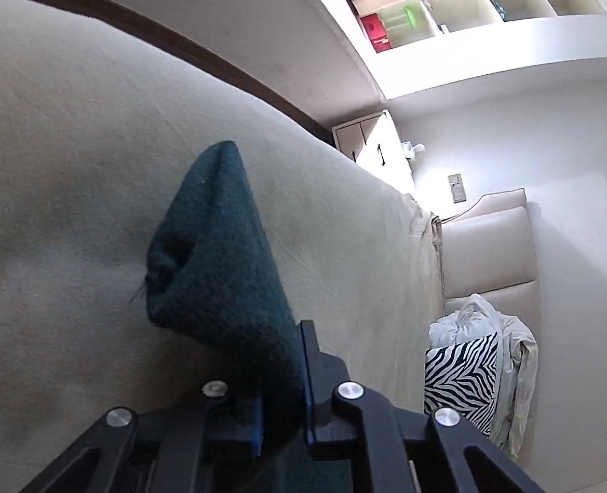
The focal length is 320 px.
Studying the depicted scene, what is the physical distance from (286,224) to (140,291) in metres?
0.126

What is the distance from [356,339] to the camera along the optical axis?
29.4 cm

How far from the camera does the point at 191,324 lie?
8.2cm

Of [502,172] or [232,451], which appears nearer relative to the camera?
[232,451]

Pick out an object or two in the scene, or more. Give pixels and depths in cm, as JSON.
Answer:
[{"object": "nightstand", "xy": [374, 141], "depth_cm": 161.2}]

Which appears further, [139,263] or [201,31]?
[201,31]

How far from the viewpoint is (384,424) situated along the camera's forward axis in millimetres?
67

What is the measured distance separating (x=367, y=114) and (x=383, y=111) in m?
0.097

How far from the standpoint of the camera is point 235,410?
7.8 cm

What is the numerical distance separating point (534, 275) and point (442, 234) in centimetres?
67.0

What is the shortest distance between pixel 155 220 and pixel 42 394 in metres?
0.083

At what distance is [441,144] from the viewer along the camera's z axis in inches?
77.70

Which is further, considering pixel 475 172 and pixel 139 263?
pixel 475 172

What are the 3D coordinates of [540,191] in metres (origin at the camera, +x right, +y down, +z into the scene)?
(1.580, -0.360, 1.663)

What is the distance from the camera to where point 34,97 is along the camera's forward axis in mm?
75

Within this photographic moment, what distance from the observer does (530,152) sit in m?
1.693

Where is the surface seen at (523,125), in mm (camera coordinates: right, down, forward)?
(1538, -826, 1706)

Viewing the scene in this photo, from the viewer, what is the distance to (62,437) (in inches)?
2.59
